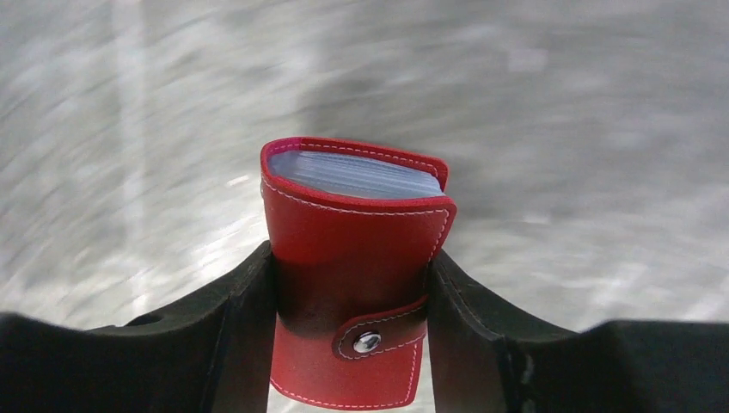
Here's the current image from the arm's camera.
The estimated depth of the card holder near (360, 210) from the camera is 11.2 centimetres.
